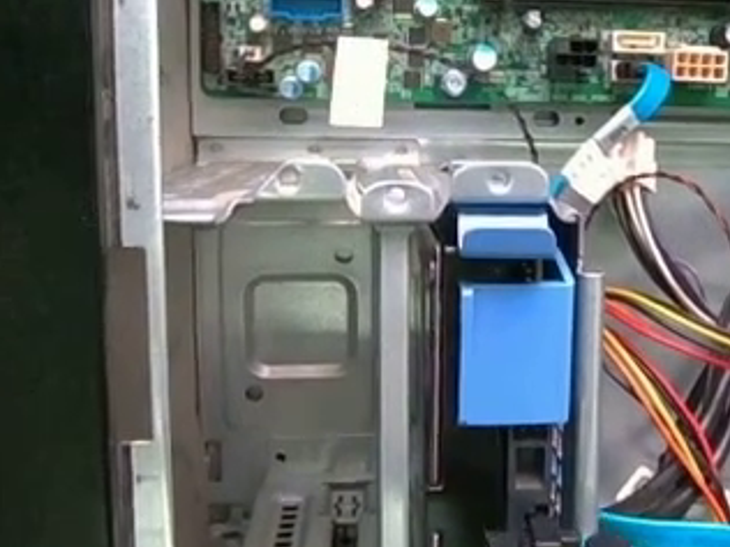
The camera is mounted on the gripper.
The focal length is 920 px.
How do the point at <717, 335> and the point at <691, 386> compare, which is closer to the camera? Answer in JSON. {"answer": "point at <717, 335>"}
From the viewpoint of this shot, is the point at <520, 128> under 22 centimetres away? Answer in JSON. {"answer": false}
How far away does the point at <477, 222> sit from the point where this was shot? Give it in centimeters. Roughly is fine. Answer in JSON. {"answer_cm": 16}
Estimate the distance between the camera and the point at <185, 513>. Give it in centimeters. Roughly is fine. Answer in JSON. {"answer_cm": 28}
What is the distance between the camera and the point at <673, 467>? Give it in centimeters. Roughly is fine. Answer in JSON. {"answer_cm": 26}
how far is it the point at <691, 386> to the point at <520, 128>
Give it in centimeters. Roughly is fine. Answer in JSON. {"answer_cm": 11}
